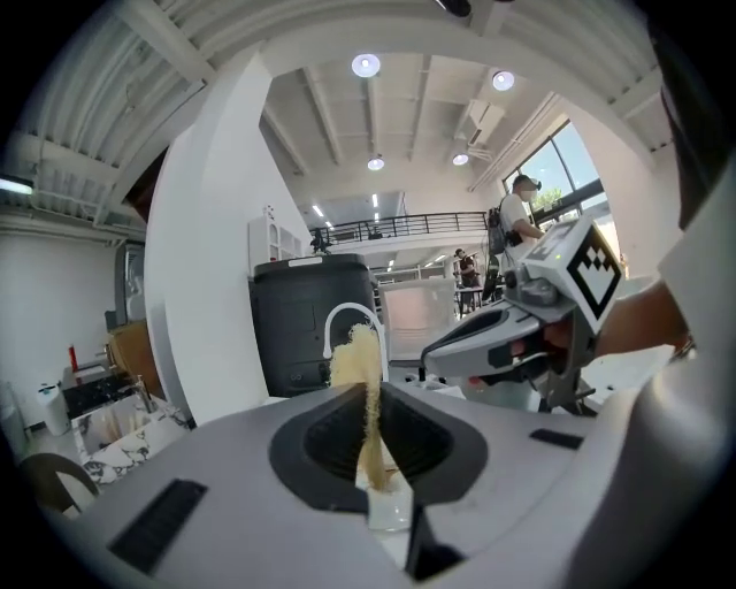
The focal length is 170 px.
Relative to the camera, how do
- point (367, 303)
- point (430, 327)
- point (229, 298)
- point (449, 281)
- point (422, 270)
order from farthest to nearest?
point (422, 270)
point (430, 327)
point (449, 281)
point (367, 303)
point (229, 298)

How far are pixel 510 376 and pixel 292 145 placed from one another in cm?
687.1

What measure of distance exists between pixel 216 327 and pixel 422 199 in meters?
6.344

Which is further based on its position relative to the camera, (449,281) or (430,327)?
(430,327)

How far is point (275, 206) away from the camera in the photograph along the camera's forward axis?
2.288 metres

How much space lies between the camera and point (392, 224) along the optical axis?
5770 millimetres

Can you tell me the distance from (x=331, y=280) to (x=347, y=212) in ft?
19.750

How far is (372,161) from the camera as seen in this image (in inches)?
182.74

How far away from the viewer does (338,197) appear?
5.505 m

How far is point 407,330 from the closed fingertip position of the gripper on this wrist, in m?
1.004

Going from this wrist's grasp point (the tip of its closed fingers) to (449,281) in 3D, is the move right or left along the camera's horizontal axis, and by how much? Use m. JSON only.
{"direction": "right", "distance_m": 0.432}

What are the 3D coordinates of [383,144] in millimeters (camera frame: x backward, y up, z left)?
(-4665, 4955, -502)

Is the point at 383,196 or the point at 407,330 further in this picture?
the point at 383,196

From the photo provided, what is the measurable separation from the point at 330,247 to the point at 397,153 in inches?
162.71

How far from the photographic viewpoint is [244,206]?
1.670m

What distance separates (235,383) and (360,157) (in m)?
6.884

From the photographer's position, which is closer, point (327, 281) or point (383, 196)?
point (327, 281)

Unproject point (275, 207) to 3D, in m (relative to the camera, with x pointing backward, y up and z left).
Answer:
(-2.276, 1.303, 1.409)

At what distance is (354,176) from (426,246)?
348.8 cm

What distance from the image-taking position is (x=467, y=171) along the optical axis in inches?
196.11

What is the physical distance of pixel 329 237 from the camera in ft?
19.486

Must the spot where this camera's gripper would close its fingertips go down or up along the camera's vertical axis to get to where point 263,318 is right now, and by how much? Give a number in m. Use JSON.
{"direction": "down", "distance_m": 0.053}

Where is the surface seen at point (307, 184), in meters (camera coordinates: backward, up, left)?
(-5.448, 3.940, 2.195)

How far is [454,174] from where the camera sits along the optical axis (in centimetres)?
507.1

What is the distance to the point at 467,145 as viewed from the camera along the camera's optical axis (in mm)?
3668

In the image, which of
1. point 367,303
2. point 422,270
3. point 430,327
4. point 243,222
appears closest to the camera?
point 367,303

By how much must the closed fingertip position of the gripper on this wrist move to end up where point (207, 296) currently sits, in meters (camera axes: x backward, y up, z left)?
(-0.303, 0.045, 0.497)
